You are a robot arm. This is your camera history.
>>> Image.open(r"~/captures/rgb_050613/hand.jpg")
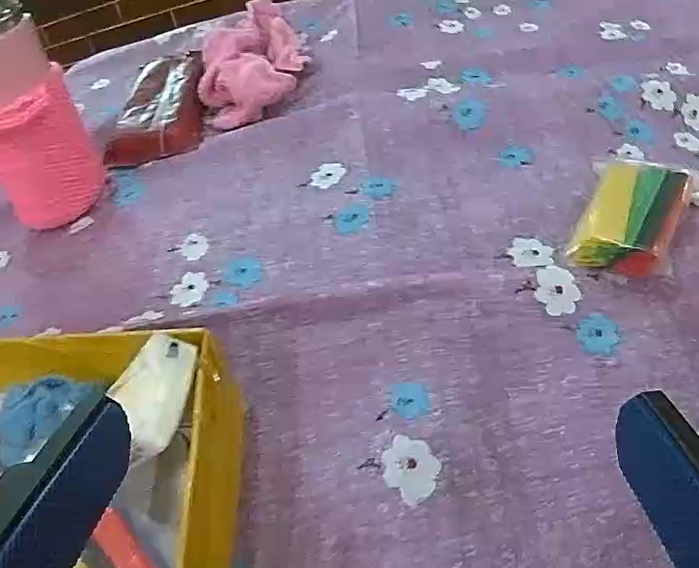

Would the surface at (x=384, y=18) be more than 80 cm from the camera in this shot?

No

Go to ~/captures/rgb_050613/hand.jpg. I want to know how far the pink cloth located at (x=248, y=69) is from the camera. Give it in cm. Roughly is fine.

45 cm

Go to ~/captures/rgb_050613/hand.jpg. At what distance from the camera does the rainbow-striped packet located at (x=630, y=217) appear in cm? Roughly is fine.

27 cm

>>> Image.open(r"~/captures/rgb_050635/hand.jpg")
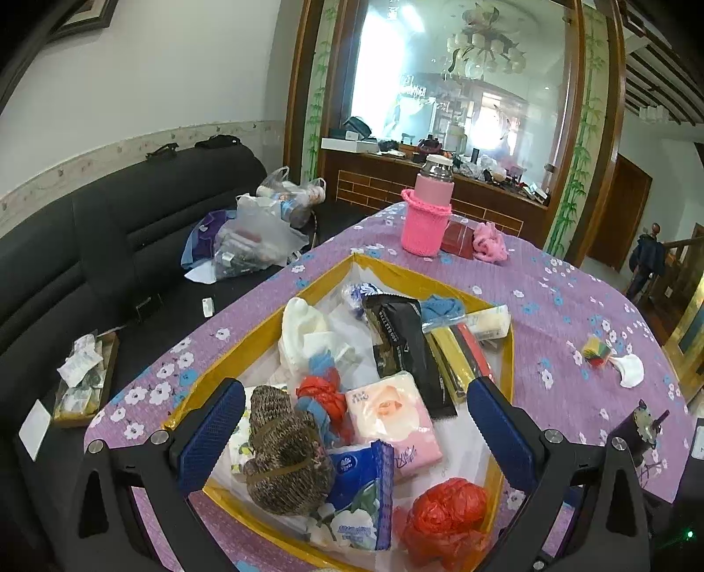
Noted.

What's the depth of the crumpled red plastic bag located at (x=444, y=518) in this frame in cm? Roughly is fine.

12 cm

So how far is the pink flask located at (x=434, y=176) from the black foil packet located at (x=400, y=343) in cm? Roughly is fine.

32 cm

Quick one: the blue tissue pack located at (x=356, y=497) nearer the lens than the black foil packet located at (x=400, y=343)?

Yes

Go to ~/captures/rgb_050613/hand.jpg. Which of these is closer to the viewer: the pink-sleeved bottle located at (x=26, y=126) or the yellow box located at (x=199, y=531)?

The yellow box

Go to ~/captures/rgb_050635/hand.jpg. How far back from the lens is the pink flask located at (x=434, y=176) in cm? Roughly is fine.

42 cm

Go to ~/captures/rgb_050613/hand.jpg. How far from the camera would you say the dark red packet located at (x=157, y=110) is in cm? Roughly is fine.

46 cm

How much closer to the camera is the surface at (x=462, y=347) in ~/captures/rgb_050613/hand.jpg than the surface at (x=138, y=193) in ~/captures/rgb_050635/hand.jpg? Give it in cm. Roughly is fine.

45 cm

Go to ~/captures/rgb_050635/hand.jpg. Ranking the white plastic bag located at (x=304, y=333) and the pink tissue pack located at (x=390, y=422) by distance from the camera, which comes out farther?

The white plastic bag

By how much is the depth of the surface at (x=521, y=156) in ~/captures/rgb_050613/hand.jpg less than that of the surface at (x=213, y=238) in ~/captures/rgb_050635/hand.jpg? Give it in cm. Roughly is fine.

59 cm

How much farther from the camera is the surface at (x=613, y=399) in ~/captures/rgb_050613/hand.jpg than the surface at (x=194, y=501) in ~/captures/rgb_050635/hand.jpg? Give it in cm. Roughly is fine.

10 cm

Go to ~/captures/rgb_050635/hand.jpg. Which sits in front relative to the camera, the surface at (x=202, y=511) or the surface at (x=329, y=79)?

The surface at (x=202, y=511)

